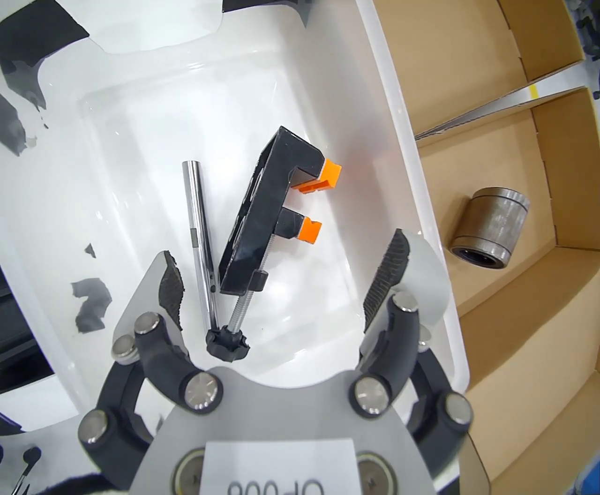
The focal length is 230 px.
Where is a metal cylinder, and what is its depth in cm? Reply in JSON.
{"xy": [486, 236], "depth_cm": 20.7}
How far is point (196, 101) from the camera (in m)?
0.181
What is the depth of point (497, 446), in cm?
21.7
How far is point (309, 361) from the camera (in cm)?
21.7
